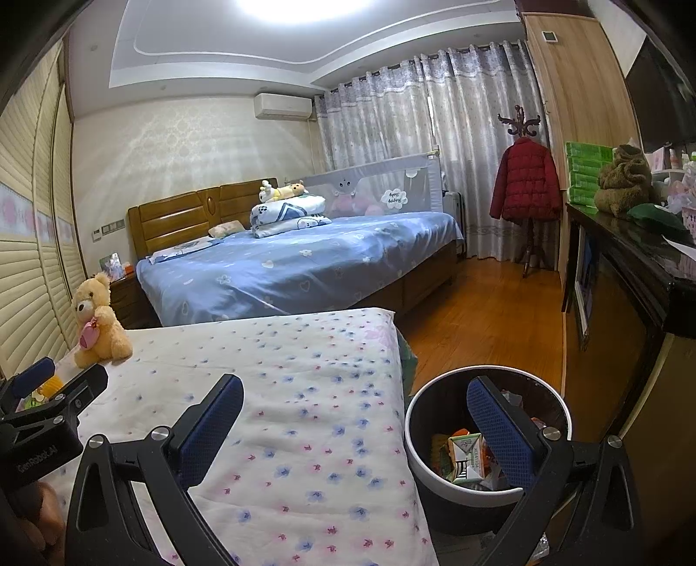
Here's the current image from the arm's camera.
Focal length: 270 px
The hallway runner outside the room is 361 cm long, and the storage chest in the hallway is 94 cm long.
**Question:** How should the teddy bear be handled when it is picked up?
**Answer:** It should be grasped gently around its soft body, without pulling on its ears or limbs.

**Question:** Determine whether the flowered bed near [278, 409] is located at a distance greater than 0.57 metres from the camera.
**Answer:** No

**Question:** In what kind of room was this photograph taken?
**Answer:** The photograph was taken in a bedroom with a wooden floor.

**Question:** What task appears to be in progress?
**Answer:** The task is not certain, but the open grippers near the bin suggest that tidying the room or collecting rubbish may be under way.

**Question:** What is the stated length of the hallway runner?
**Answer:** The hallway runner is stated to be 361 cm long.

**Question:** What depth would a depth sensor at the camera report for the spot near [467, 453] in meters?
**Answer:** 0.20 metres

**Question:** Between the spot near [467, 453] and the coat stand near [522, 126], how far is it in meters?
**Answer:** 2.37 metres

